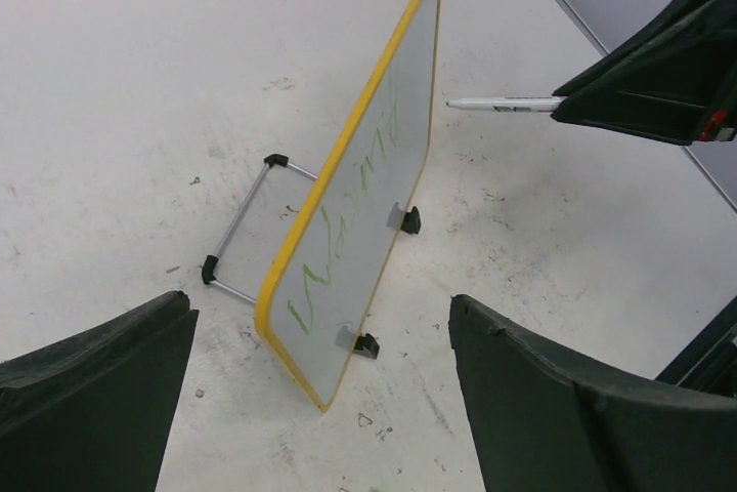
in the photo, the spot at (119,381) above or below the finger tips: below
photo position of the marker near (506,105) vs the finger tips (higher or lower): higher
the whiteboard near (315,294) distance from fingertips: 4.0 in
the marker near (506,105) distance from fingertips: 9.0 in
